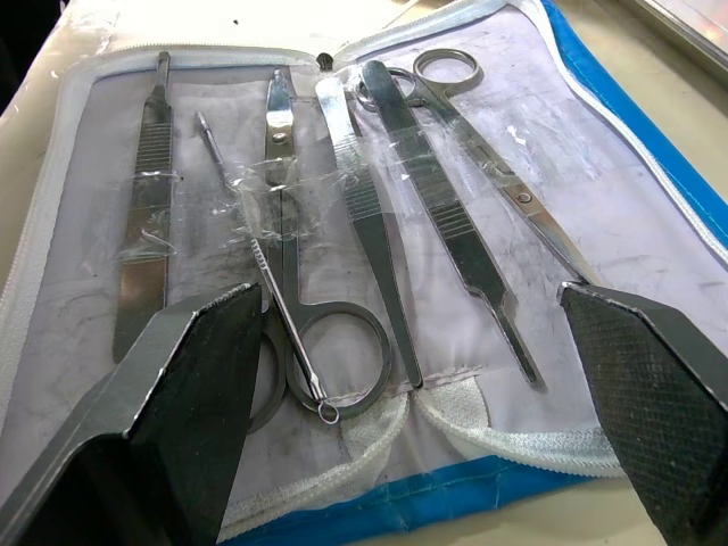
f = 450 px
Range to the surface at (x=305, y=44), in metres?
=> ~0.166 metres
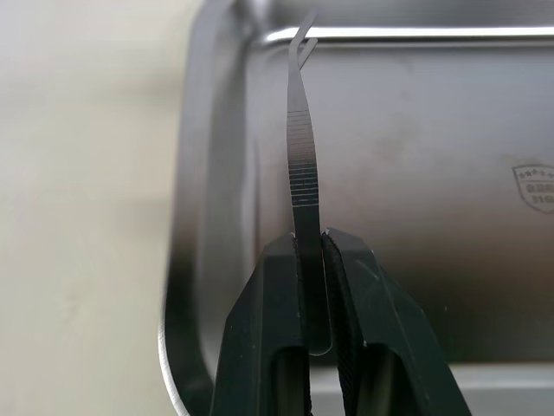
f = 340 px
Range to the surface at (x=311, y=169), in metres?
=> ~0.097 metres
